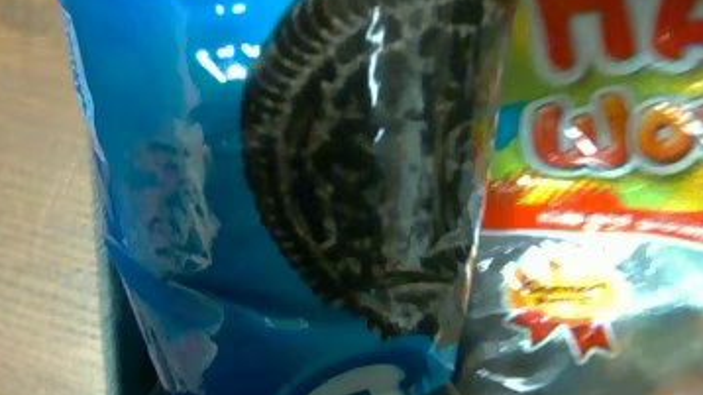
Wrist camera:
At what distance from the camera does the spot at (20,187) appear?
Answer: I'd estimate 0.179m.
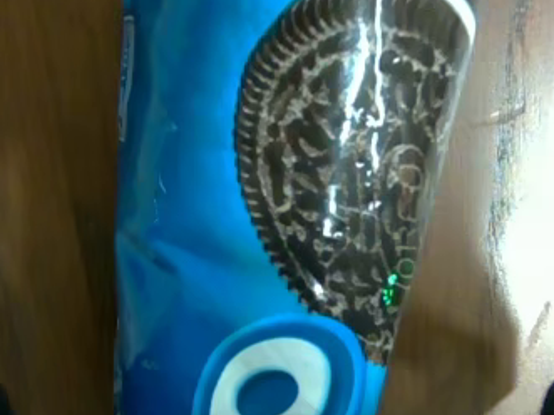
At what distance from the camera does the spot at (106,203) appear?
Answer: I'd estimate 0.098m.
